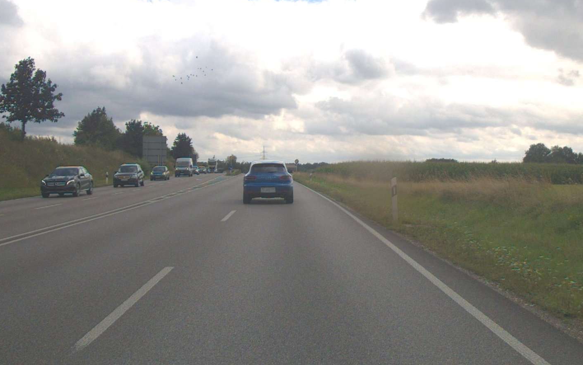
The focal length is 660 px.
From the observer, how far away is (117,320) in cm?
647

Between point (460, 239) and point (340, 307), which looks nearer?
point (340, 307)

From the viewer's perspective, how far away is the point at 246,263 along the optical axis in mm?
9805

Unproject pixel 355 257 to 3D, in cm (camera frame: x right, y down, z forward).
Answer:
(101, 110, 1037)

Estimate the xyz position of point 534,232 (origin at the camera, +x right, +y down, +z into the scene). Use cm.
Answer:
(474, 92, 1292)

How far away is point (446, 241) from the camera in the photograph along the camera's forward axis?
12.8m

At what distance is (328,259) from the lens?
10.1 meters

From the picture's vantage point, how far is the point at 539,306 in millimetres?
6906

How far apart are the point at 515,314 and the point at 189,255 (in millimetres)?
5787

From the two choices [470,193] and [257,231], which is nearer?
[257,231]

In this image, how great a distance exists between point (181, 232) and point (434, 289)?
310 inches

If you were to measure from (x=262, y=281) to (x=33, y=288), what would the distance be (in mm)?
2799

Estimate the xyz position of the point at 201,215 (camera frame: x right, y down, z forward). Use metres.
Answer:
(-2.63, 0.91, 19.61)

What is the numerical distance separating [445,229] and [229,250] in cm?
546

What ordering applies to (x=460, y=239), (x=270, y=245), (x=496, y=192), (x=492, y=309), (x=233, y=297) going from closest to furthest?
1. (x=492, y=309)
2. (x=233, y=297)
3. (x=270, y=245)
4. (x=460, y=239)
5. (x=496, y=192)

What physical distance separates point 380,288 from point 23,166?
150 ft

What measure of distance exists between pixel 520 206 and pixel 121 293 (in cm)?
1125

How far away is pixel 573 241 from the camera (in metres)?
11.4

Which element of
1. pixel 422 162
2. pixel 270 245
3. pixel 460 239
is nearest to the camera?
pixel 270 245

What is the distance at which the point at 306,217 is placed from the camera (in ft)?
60.0

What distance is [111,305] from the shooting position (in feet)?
23.4

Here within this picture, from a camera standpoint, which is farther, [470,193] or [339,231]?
[470,193]

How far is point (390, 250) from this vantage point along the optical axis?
11.2 m
